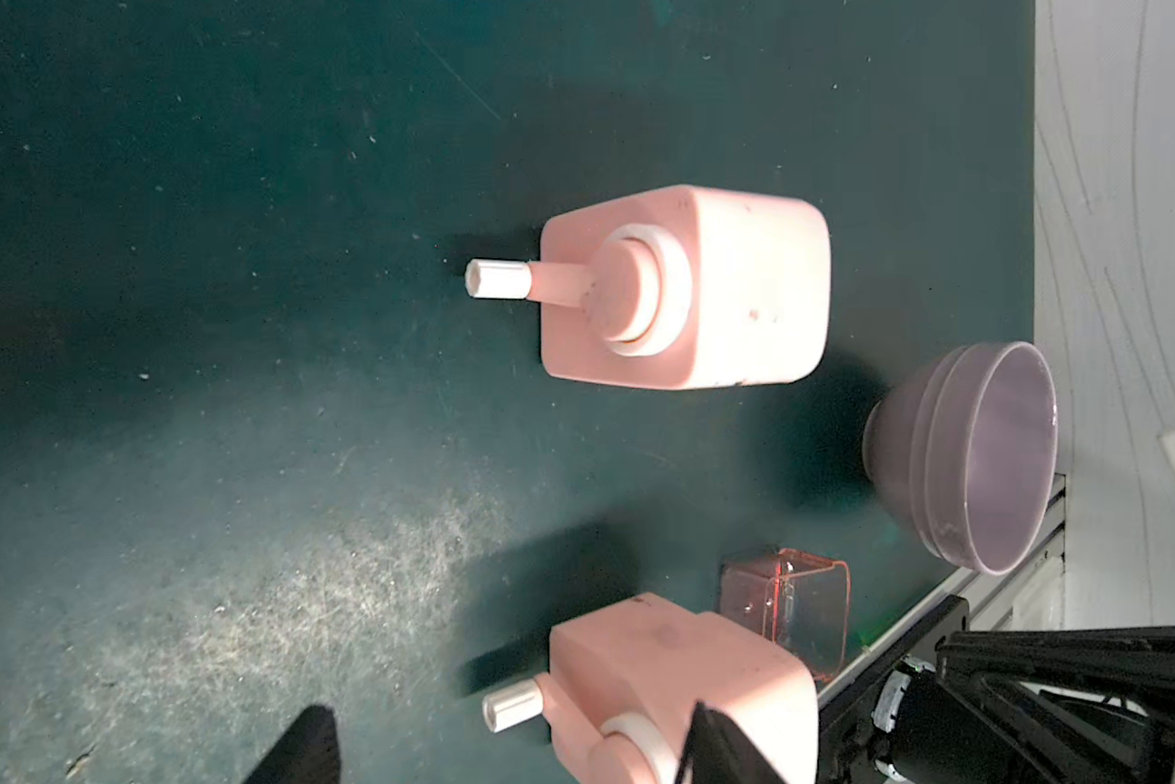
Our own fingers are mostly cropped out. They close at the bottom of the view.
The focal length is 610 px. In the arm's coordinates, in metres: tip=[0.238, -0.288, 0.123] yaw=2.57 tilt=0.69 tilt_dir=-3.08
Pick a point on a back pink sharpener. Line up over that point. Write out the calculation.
Back pink sharpener: pixel (646, 657)
Spot straight below the gripper: (313, 554)
Error right in the image ≈ 0.101 m
Error up in the image ≈ -0.041 m
Image right, in the arm's axes = (cos(yaw), sin(yaw)) = (cos(2.57), sin(2.57)) = (-0.841, 0.541)
Image up, in the arm's axes = (-sin(yaw), cos(yaw)) = (-0.541, -0.841)
Move = error right * image right + error up * image up = 0.101 * (-0.841, 0.541) + (-0.041) * (-0.541, -0.841) = (-0.063, 0.089) m
New position = tip + move = (0.238, -0.288) + (-0.063, 0.089) = (0.175, -0.199) m
Length of the move = sqrt((-0.063)^2 + 0.089^2) = 0.109 m
Lined up before moving (within 0.02 m)? 0.109 >= 0.02, so no
